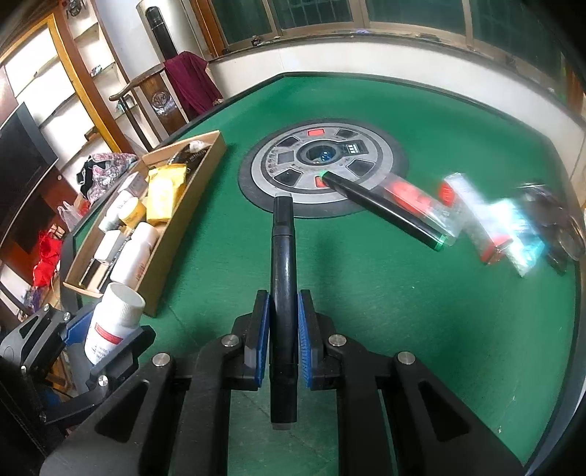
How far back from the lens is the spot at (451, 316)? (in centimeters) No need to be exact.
The distance from the camera to the spot at (451, 316) is 13 centimeters.
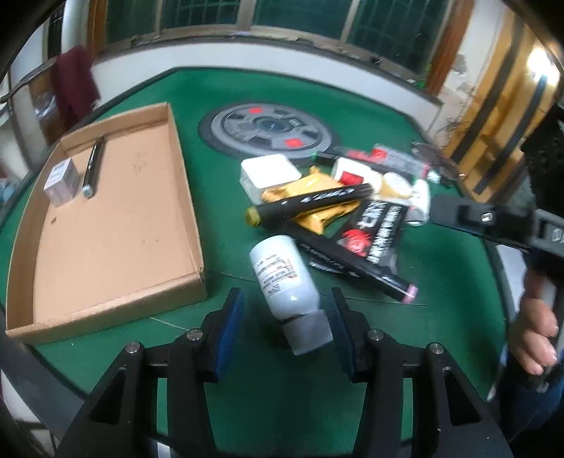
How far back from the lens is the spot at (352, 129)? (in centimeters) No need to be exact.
The distance from the camera to the spot at (352, 129) is 36 centimeters.
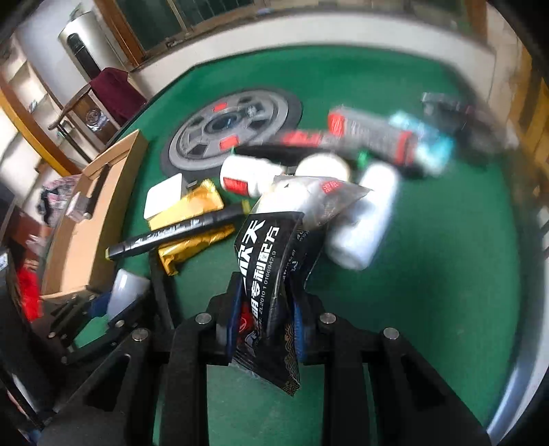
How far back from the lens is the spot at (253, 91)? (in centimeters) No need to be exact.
The distance from the camera to the spot at (253, 91) is 38 centimeters.
